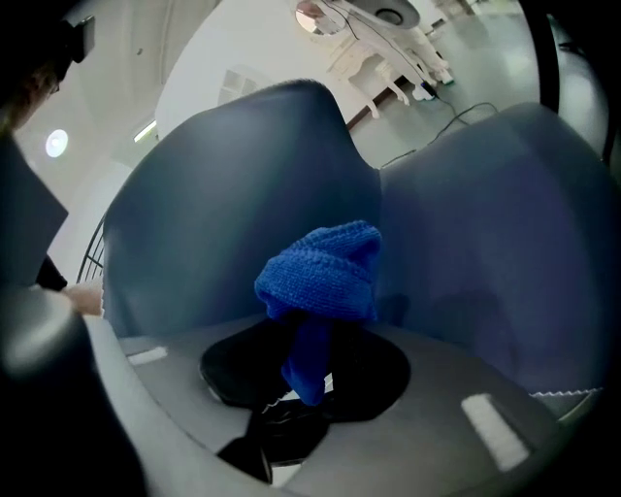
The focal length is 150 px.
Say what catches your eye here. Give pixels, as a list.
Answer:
- bunched blue knitted cloth [320, 272]

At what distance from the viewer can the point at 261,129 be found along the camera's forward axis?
0.184 m

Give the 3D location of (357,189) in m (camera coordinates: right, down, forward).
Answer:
(0.083, -0.094, 0.240)

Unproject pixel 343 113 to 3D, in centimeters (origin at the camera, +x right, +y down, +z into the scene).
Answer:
(46.4, -178.0, 157.7)

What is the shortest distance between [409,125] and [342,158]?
1178mm

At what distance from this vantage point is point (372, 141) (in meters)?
1.168

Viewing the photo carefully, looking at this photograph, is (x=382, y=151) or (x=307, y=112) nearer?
(x=307, y=112)

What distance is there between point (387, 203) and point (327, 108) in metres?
0.208

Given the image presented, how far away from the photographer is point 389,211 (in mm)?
238

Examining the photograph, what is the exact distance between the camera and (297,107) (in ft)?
0.623

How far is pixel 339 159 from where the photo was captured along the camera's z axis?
0.228 meters

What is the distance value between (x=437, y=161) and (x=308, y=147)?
0.701ft

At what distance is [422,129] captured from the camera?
69.4cm

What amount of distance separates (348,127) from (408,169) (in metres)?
2.194

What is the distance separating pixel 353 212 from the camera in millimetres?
229

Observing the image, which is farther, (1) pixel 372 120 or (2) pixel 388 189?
(1) pixel 372 120

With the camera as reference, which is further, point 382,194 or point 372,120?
point 372,120

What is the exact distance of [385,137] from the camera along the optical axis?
101.7cm
